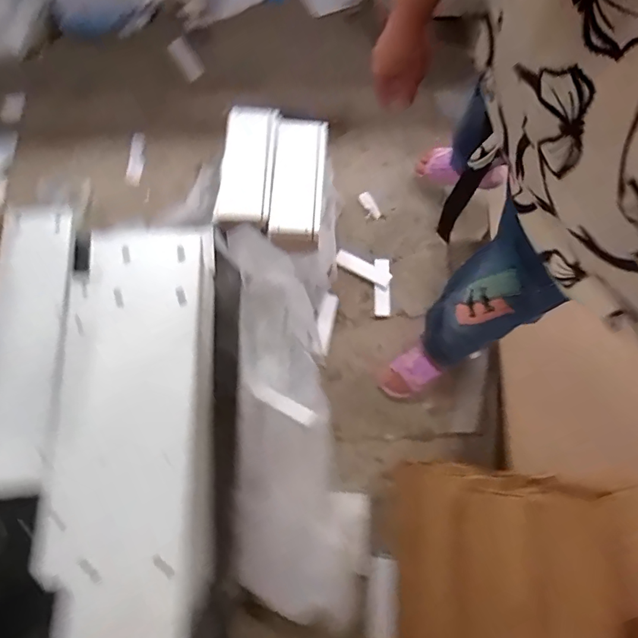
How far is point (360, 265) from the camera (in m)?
1.258
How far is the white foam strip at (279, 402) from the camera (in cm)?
110.3
